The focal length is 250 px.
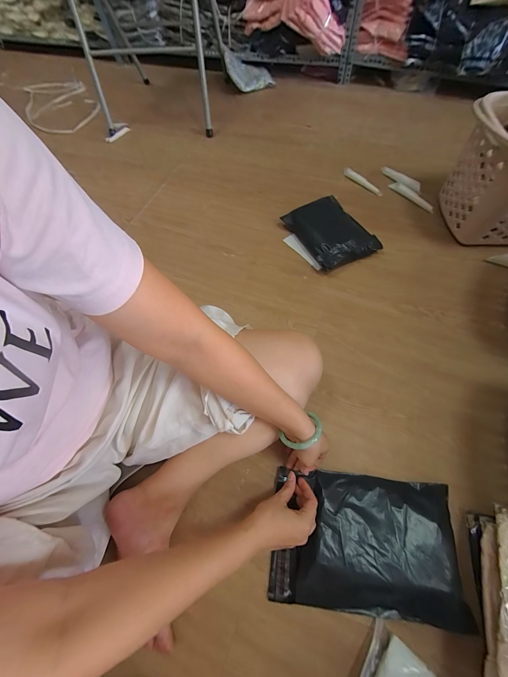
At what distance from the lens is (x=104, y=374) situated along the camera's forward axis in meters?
0.381

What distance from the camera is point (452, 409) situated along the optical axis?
0.523 m

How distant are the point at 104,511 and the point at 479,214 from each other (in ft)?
3.381

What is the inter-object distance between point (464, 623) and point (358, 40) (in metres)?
1.791

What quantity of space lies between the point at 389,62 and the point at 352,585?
168.8 cm

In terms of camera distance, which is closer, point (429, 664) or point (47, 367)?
point (47, 367)

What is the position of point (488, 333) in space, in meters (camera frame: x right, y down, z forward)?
(0.550, -0.012, 0.595)

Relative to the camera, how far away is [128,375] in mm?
388

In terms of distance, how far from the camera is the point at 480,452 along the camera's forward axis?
49.0cm

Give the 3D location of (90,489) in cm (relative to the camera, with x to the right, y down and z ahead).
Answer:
(-23.7, 21.9, 36.7)

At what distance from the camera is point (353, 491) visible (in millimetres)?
446

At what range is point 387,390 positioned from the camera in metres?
0.543

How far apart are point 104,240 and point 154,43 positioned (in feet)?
5.943

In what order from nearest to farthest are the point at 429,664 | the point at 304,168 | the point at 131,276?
the point at 131,276
the point at 429,664
the point at 304,168

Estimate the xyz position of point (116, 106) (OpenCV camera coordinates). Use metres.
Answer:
(-0.687, -1.160, 1.266)

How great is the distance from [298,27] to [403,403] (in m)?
1.433

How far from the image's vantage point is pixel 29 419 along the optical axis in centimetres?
21.0

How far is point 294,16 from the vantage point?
3.123 ft

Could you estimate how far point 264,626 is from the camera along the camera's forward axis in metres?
0.389

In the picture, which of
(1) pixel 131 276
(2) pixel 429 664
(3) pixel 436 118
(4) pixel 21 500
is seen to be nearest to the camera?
(1) pixel 131 276

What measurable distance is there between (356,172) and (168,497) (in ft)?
3.480

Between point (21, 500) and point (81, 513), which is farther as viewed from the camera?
point (81, 513)

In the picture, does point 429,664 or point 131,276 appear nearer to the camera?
point 131,276
